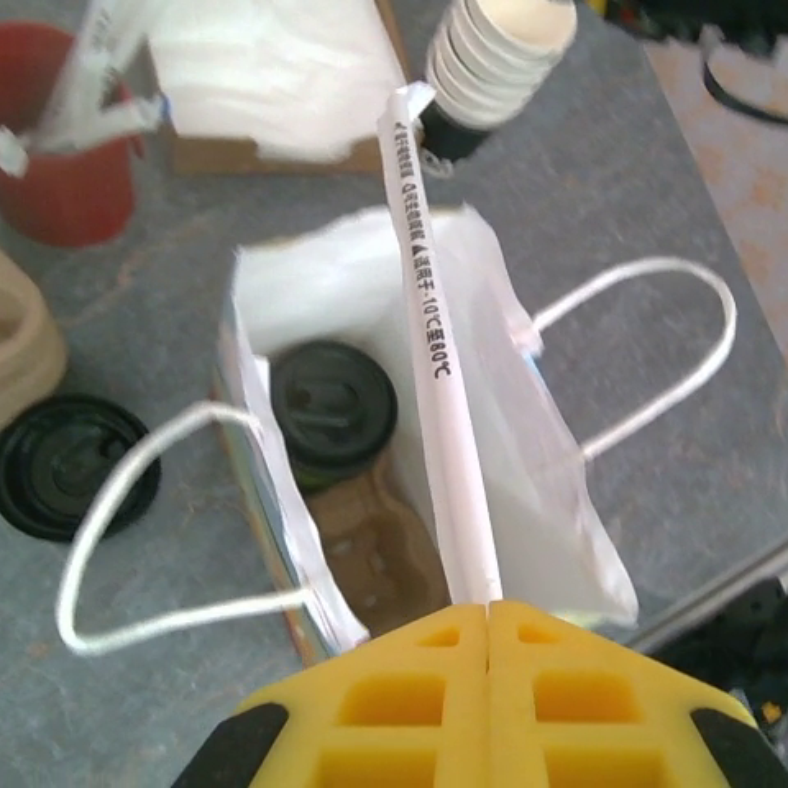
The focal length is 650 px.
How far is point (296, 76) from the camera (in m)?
0.546
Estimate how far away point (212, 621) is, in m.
0.452
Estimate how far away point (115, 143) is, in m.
0.402
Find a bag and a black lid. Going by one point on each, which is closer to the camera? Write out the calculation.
Bag: pixel (527, 537), depth ~ 35.7 cm
Black lid: pixel (334, 403), depth ~ 39.7 cm
Comparison: 35.7 < 39.7
Closer to the camera: bag
